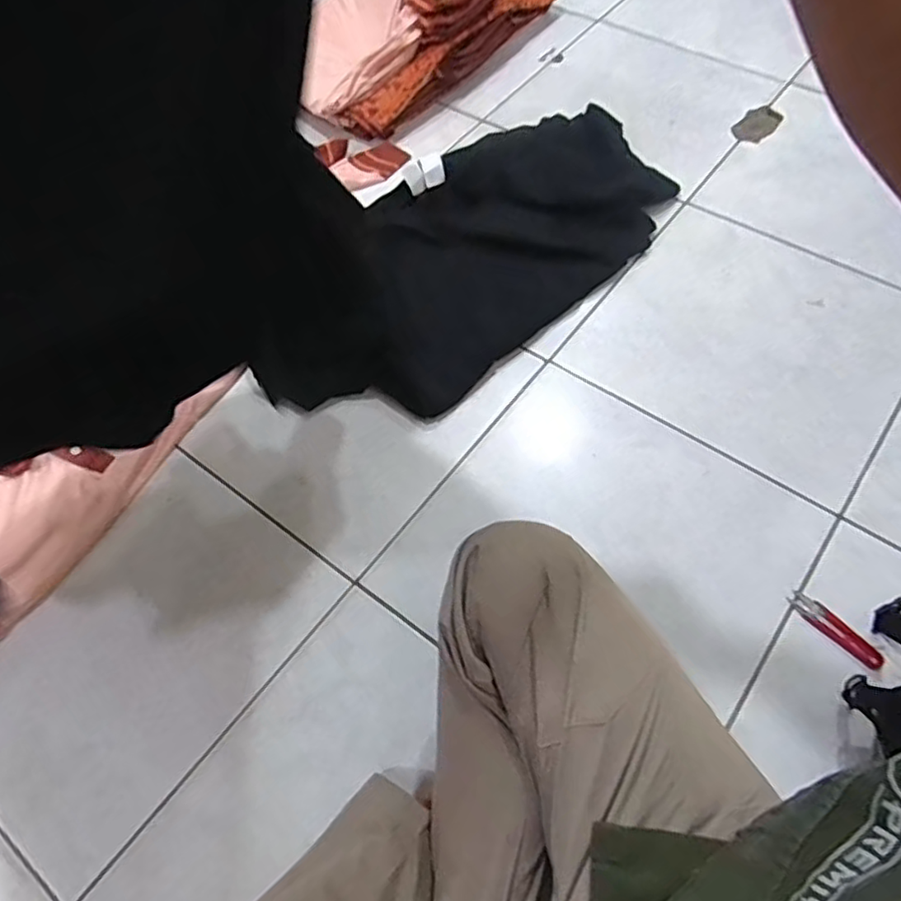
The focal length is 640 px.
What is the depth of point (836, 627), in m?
0.68
